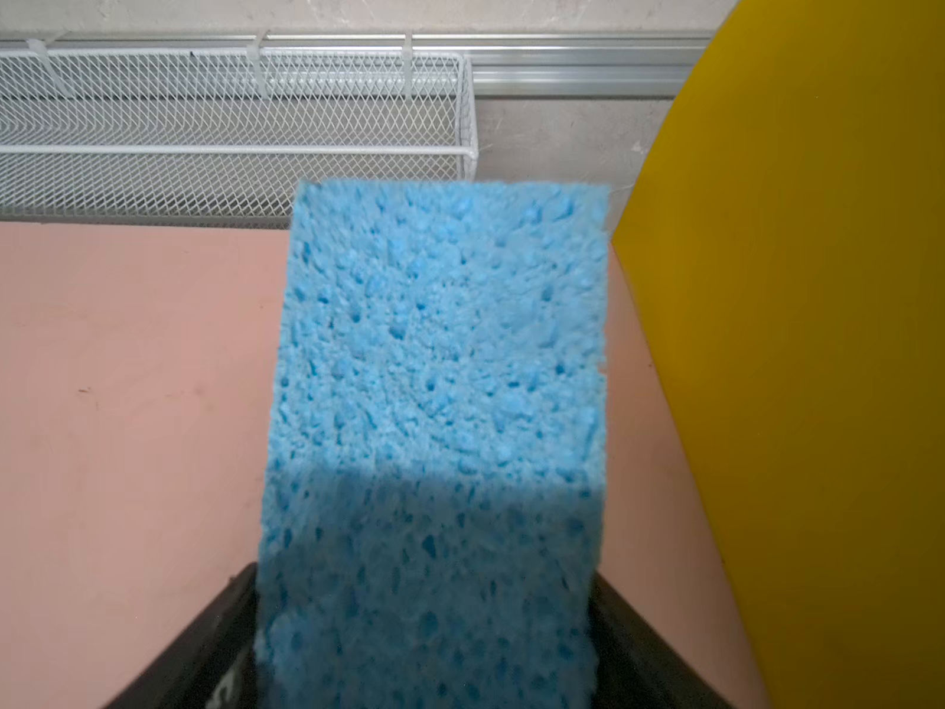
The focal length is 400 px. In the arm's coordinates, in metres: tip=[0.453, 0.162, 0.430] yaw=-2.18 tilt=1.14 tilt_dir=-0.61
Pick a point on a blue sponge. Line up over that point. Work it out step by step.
Blue sponge: pixel (432, 368)
Going straight down, the gripper lands at: (417, 592)
Error right in the picture ~ 0.002 m
Error up in the picture ~ 0.021 m
Picture right, in the arm's axes = (cos(yaw), sin(yaw)) = (cos(-2.18), sin(-2.18)) = (-0.572, -0.820)
Picture up, in the arm's axes = (-sin(yaw), cos(yaw)) = (0.820, -0.572)
Move = error right * picture right + error up * picture up = 0.002 * (-0.572, -0.820) + 0.021 * (0.820, -0.572) = (0.016, -0.014) m
Target = tip + move = (0.453, 0.162) + (0.016, -0.014) = (0.469, 0.148) m
Distance to move = sqrt(0.016**2 + (-0.014)**2) = 0.021 m
Lined up to begin with (within 0.02 m)? 0.021 >= 0.02, so no
